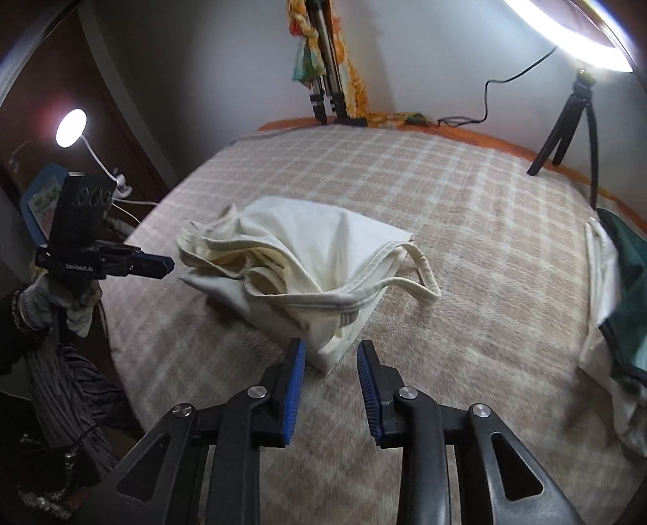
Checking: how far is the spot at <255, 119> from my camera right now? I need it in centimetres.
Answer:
Approximately 61.2 centimetres
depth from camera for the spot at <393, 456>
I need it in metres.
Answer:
Approximately 0.112 metres
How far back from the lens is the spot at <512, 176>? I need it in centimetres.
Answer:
Approximately 21.7 centimetres
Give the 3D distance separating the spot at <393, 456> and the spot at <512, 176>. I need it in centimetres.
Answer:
Approximately 31.5 centimetres
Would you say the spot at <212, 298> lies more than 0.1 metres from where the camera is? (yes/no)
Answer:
Yes
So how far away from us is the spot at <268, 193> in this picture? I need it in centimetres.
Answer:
Approximately 29.4 centimetres
